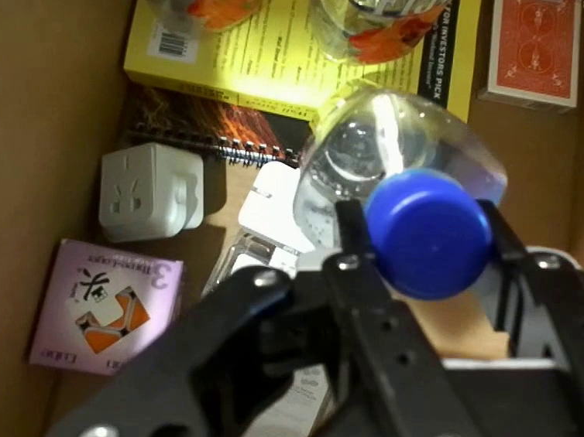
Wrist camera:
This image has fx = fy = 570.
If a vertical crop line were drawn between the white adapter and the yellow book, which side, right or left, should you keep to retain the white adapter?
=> left
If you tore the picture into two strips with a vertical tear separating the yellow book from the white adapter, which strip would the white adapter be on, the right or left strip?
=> left
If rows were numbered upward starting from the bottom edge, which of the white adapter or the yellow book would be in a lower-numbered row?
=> the white adapter
